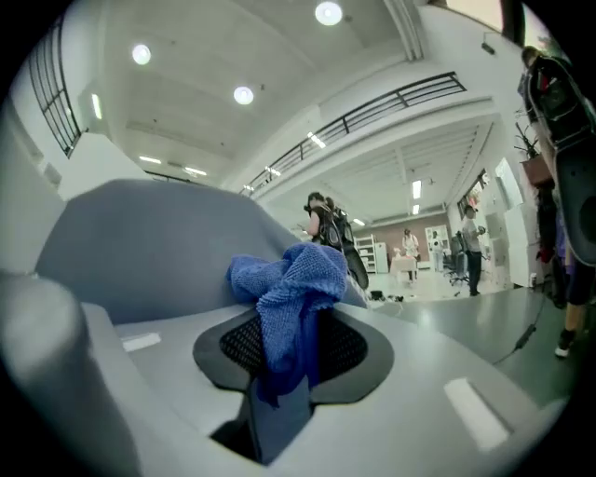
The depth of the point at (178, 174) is 597 centimeters.
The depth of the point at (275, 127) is 409 centimeters.
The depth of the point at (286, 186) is 327 centimeters.
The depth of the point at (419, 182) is 255 centimeters.
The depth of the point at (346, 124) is 241 centimeters.
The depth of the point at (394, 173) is 284 centimeters.
